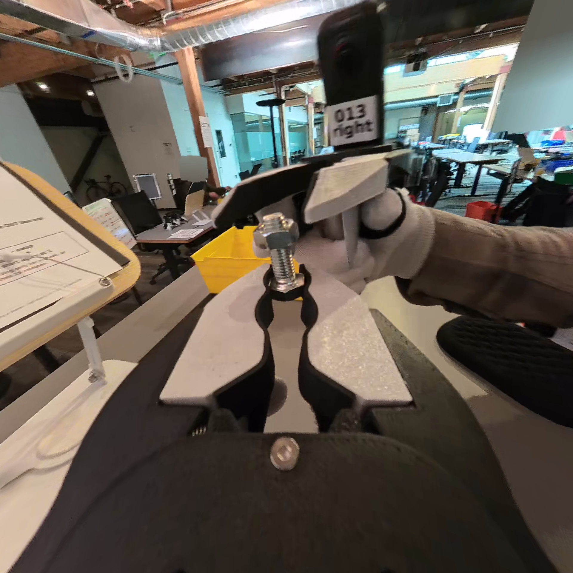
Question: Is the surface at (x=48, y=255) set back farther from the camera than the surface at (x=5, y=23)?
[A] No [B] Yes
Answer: [A]

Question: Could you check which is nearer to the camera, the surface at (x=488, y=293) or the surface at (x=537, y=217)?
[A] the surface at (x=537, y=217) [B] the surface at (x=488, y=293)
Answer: [B]

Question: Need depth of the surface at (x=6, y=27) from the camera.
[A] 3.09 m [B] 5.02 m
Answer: [A]

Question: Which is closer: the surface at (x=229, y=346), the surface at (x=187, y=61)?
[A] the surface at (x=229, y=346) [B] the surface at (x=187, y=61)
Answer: [A]

